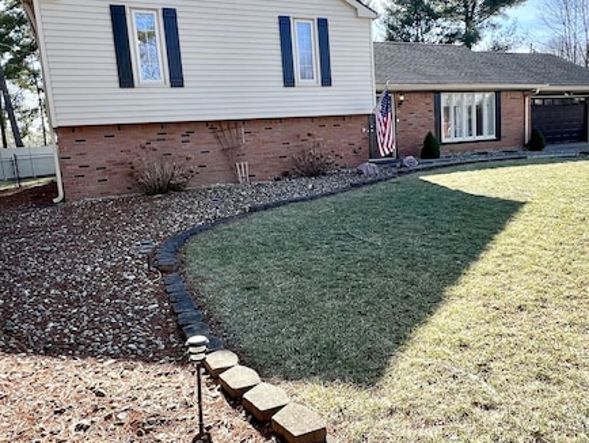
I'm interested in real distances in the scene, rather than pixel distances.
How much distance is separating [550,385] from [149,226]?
6009mm

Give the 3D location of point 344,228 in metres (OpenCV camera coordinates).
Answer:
(0.67, 0.09, 6.28)

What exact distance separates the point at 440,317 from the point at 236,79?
8.92 metres

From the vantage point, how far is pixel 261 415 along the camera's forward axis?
256cm

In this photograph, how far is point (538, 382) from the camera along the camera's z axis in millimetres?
2576

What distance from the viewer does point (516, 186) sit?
320 inches

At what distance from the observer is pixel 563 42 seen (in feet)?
101

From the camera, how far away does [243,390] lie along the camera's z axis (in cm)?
280

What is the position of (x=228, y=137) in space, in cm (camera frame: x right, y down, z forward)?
(-151, -197, 1138)

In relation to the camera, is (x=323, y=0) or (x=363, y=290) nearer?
(x=363, y=290)

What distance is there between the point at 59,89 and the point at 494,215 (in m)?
8.53

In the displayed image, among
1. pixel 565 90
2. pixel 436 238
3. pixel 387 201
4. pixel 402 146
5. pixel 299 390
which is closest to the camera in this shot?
pixel 299 390

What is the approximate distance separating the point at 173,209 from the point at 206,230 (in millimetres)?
1673

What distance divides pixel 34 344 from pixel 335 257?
9.11 ft

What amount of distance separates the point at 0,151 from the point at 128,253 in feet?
65.2

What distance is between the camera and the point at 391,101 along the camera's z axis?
46.6 feet

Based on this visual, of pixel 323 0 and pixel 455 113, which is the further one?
pixel 455 113

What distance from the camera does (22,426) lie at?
2.68 m

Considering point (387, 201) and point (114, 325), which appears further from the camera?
point (387, 201)

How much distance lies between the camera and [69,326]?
4.04m

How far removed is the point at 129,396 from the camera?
292cm

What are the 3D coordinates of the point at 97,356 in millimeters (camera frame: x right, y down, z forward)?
(-1348, 929, 3512)

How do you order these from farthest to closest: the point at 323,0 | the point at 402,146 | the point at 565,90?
the point at 565,90, the point at 402,146, the point at 323,0
